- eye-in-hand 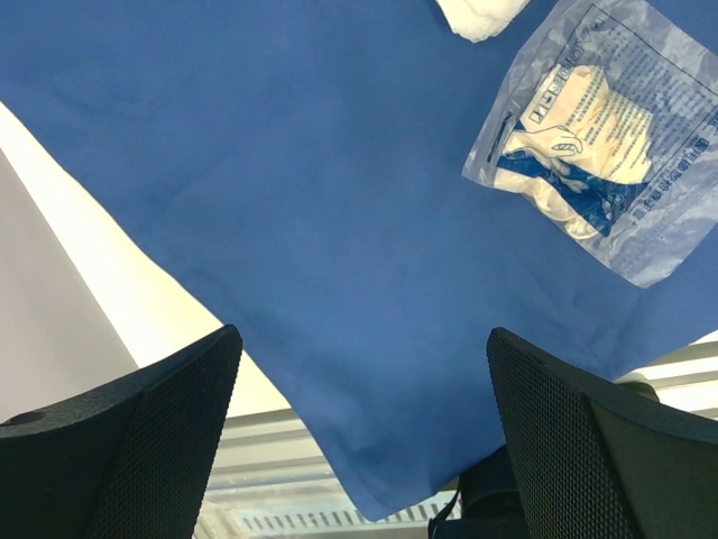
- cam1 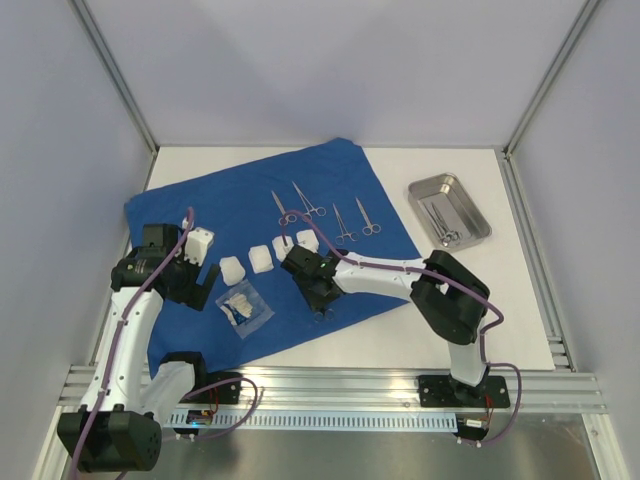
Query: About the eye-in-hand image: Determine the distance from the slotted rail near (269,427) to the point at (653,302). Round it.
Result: That's roughly 28 cm.
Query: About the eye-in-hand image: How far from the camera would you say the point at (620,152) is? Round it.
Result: Looks like 21 cm.
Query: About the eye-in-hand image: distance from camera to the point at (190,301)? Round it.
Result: Estimated at 31 cm.
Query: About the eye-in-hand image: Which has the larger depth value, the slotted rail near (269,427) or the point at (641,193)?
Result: The slotted rail near (269,427) sits farther back.
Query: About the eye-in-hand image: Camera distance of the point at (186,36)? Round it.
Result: About 23 cm from the camera.
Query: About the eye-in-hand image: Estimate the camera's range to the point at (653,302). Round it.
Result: The camera is 25 cm from the point at (653,302).
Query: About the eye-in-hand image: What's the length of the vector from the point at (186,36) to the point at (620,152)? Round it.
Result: Approximately 23 cm.
